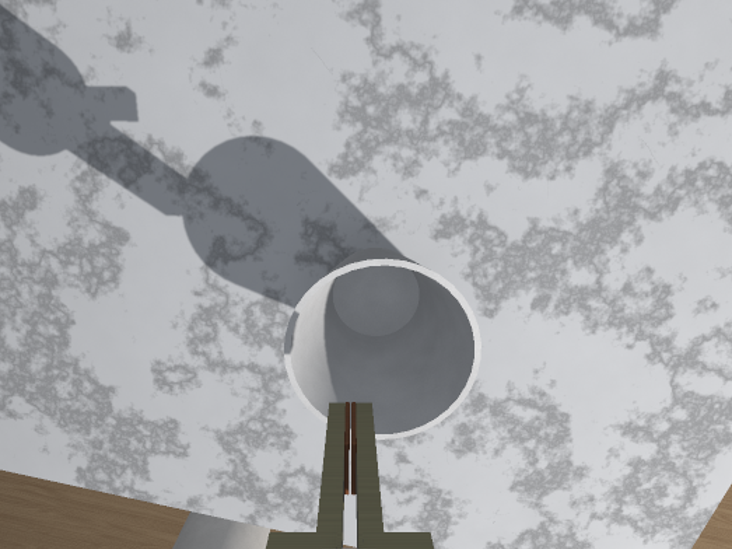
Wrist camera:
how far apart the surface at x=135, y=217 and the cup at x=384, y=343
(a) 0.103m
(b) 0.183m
(b)
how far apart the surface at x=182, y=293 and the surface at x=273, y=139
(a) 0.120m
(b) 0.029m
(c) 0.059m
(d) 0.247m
(a)
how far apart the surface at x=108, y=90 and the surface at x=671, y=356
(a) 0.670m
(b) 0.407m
(b)
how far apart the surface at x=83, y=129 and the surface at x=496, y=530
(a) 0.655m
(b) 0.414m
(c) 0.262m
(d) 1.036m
(b)
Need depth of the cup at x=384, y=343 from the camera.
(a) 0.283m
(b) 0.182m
(a)
